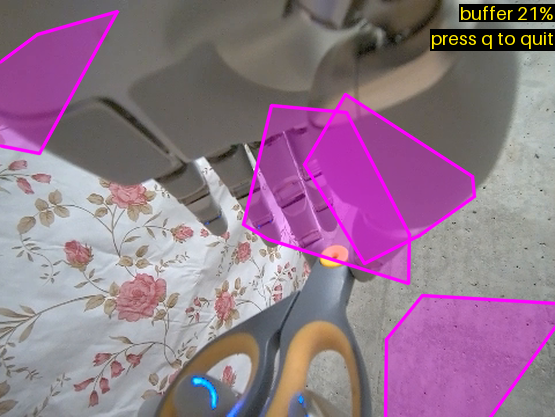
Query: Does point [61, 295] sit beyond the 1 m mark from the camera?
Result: No
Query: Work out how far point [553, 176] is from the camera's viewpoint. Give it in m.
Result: 0.563
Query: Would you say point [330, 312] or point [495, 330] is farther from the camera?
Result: point [495, 330]
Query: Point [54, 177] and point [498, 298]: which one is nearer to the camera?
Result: point [54, 177]
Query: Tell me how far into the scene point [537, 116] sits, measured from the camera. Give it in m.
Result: 0.631
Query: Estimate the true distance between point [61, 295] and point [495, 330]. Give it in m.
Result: 0.850
